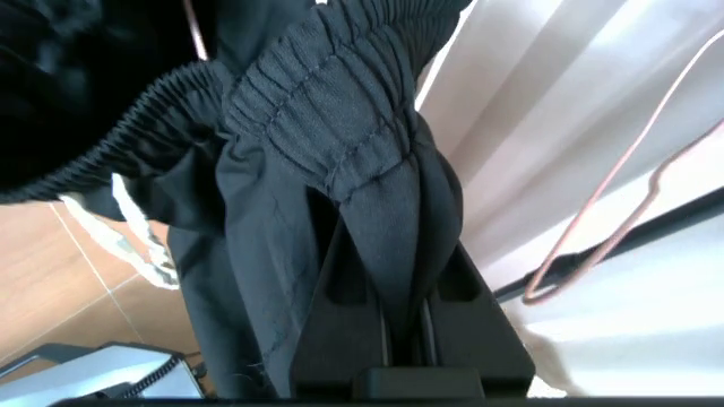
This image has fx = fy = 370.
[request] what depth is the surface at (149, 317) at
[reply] 43.4 inches
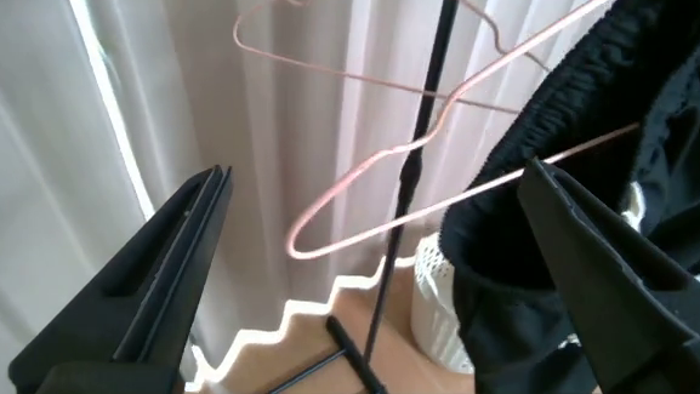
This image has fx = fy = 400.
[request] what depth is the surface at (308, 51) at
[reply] 28.7 inches
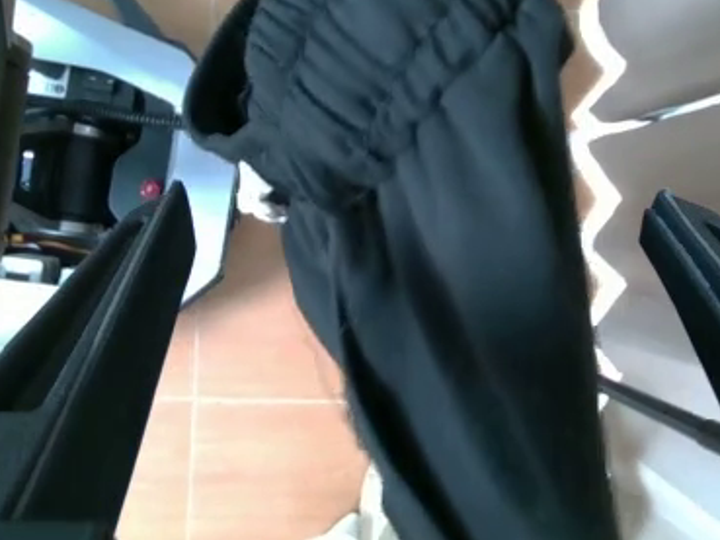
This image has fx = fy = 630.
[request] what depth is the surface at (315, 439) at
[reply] 53.0 inches
